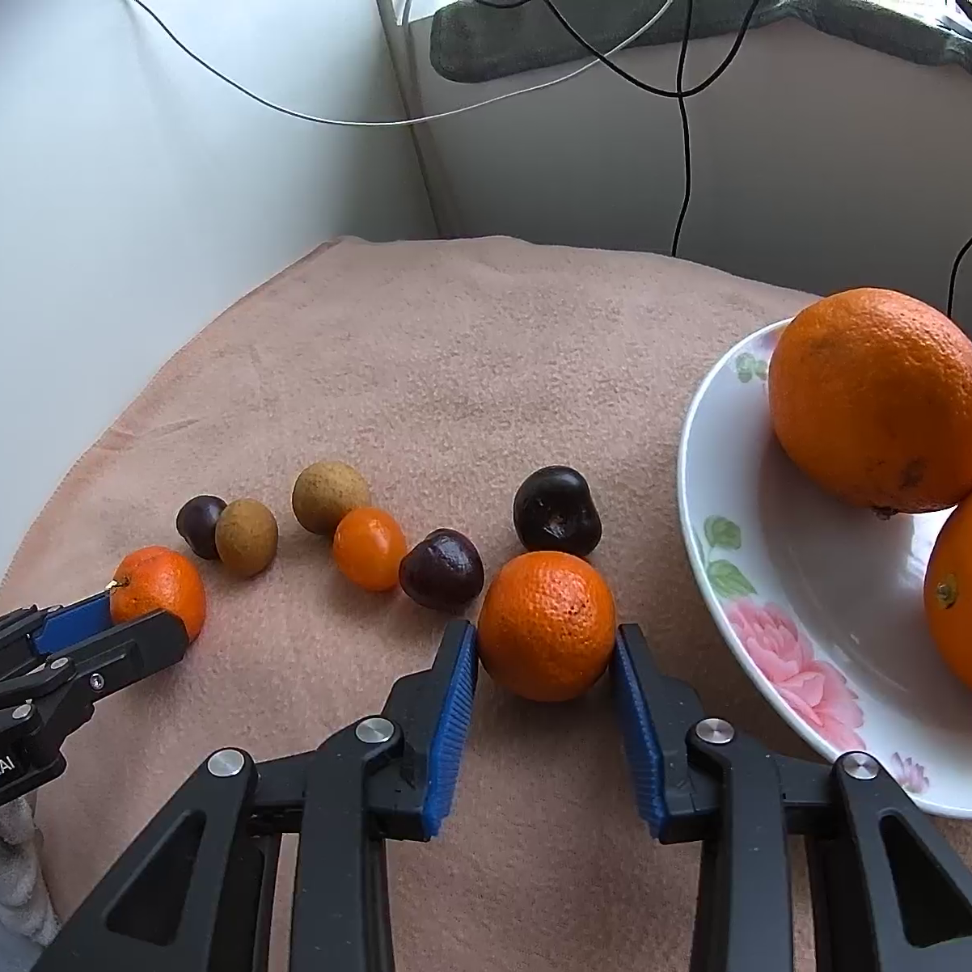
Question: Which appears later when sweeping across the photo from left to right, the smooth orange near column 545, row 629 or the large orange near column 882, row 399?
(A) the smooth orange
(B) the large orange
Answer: (B) the large orange

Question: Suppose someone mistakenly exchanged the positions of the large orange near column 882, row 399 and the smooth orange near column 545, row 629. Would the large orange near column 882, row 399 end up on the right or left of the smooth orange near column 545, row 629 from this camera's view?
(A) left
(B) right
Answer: (A) left

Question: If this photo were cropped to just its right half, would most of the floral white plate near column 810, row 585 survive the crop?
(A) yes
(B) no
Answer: (A) yes

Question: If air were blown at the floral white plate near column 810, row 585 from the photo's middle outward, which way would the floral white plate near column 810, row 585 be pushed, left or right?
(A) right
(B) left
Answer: (A) right

